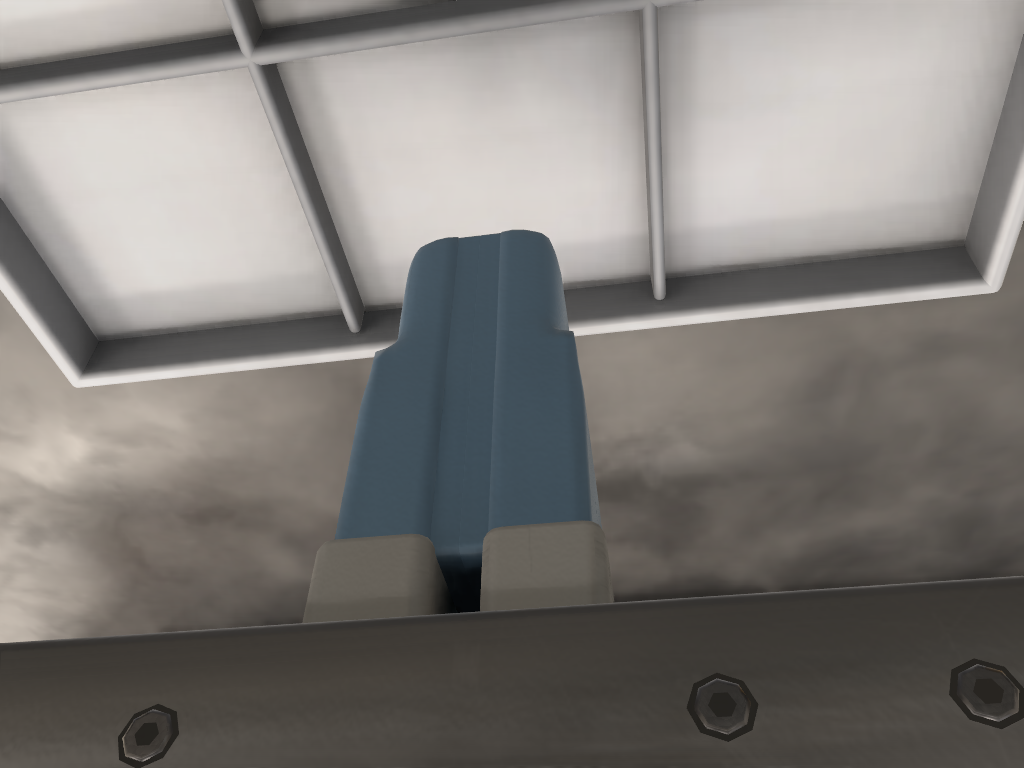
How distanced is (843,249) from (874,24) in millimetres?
57

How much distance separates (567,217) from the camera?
0.206 m

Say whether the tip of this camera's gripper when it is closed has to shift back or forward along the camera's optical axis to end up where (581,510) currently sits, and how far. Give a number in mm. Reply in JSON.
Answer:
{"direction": "back", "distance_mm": 49}

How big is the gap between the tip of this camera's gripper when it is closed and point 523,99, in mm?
75

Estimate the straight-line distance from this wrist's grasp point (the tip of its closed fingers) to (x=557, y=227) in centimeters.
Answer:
8.4

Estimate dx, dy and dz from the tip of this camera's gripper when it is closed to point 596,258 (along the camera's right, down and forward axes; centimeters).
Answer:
(2.3, -2.4, 8.3)

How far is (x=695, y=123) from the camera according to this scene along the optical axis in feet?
0.616

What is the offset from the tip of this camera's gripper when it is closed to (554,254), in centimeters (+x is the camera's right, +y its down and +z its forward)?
(0.7, -1.0, -1.7)

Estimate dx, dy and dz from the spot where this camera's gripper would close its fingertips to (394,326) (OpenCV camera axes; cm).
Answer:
(-2.9, -0.7, 9.1)

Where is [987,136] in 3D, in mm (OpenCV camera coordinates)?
(106, -55, 189)

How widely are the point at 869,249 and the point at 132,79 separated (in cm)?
17.3

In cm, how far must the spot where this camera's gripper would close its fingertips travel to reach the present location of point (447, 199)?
8.1

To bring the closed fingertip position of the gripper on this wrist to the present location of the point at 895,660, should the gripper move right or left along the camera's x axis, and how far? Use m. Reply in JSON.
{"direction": "right", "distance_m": 0.029}

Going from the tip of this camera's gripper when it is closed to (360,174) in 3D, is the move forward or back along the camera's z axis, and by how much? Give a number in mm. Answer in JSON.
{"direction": "forward", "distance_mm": 67}

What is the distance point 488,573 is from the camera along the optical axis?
0.077 m

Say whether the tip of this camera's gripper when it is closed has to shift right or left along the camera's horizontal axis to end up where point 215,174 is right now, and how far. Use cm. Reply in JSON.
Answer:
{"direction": "left", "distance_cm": 6.8}

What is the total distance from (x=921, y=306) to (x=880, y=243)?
1.22 inches

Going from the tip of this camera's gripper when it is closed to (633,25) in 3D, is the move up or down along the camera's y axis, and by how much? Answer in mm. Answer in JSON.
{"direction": "up", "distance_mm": 65}

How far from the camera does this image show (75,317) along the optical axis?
22.8 centimetres

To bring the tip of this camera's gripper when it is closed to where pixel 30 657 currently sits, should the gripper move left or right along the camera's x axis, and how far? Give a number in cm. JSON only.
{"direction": "left", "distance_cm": 3.9}
